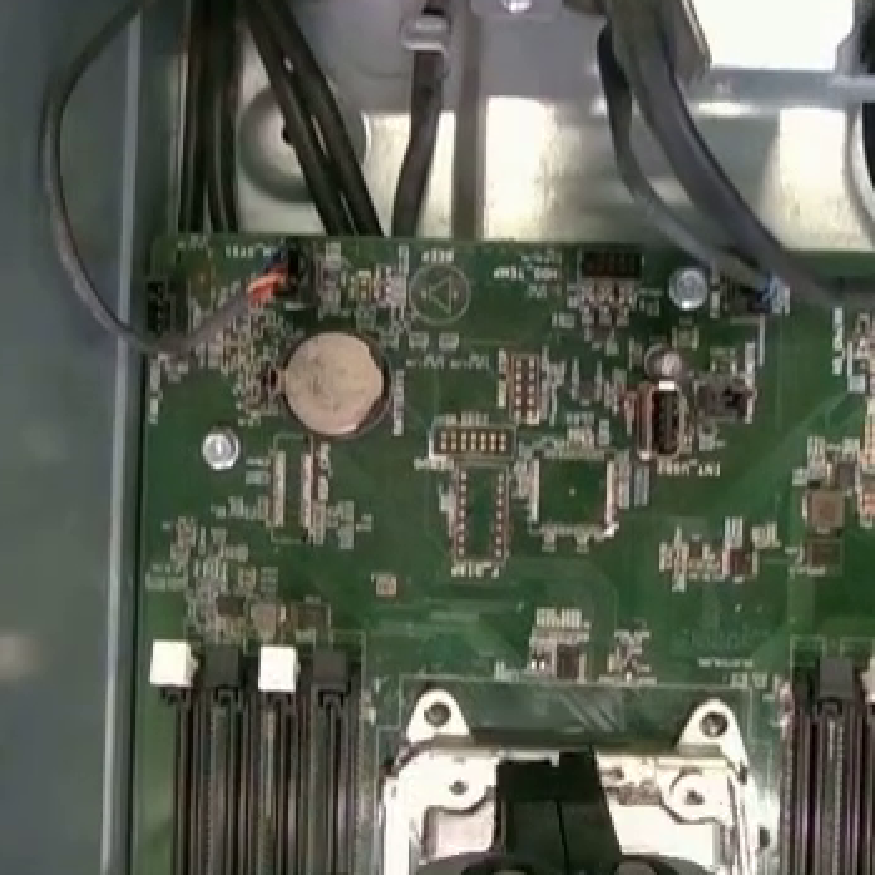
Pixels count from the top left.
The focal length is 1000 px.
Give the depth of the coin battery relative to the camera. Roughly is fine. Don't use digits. Eight inches
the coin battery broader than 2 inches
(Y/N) N
